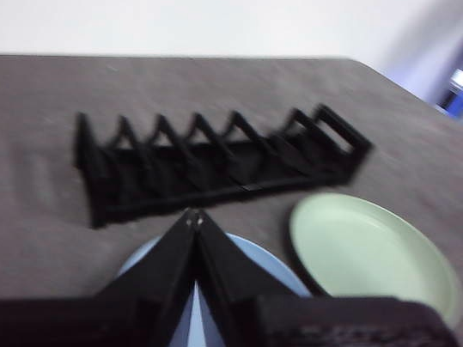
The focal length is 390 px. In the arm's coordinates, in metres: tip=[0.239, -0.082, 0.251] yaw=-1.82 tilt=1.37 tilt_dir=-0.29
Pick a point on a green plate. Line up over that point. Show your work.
Green plate: at (356, 248)
Where the gripper would land: below the image
Offset right in the image ≈ 0.257 m
Offset up in the image ≈ 0.249 m
Image right, in the arm's axes = (cos(yaw), sin(yaw)) = (cos(-1.82), sin(-1.82)) = (-0.247, -0.969)
Image up, in the arm's axes = (-sin(yaw), cos(yaw)) = (0.969, -0.247)
Move = offset right × image right + offset up × image up = 0.257 × (-0.247, -0.969) + 0.249 × (0.969, -0.247) = (0.178, -0.311) m
New position = tip + move = (0.239, -0.082) + (0.178, -0.311) = (0.417, -0.393) m
Distance to move = √(0.178² + (-0.311)²) = 0.358 m
Lined up already (within 0.02 m)? 0.358 ≥ 0.02, so no
